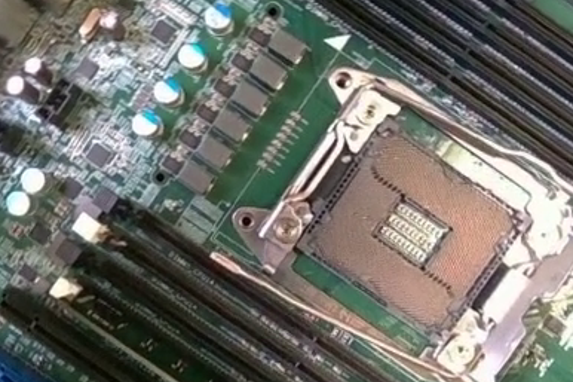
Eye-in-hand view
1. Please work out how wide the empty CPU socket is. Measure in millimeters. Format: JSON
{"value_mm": 58}
